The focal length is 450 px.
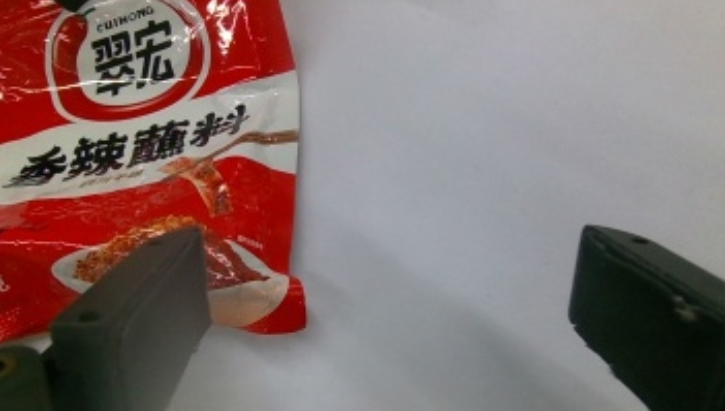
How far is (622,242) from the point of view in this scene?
0.271ft

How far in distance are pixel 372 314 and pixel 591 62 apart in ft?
0.437

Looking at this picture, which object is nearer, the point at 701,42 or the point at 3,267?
the point at 3,267

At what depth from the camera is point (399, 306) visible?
0.466ft

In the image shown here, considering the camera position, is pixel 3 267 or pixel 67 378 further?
pixel 3 267

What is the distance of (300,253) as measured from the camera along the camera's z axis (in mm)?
157

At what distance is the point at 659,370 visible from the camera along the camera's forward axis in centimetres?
7.1

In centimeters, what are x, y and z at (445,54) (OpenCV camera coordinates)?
(3.6, -6.5, 19.7)

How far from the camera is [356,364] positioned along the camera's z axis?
0.134 metres

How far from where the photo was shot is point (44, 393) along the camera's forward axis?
0.177ft

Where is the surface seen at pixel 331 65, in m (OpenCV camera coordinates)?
(-0.014, -0.063, 0.205)

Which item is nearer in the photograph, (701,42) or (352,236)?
(352,236)

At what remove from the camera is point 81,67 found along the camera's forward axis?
0.208 metres

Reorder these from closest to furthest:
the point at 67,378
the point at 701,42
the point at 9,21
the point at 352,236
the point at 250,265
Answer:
the point at 67,378 < the point at 250,265 < the point at 352,236 < the point at 701,42 < the point at 9,21

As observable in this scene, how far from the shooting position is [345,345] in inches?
5.43

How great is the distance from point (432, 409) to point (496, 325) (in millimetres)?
31

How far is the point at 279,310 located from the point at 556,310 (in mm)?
82

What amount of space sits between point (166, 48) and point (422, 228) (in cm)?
14.6

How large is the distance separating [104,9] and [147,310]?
194mm

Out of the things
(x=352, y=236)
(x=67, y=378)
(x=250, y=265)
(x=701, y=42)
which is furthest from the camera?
(x=701, y=42)

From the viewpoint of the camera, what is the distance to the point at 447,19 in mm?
209

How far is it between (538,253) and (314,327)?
75 mm

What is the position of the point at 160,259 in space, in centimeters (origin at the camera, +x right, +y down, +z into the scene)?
(-3.7, 1.0, 8.1)
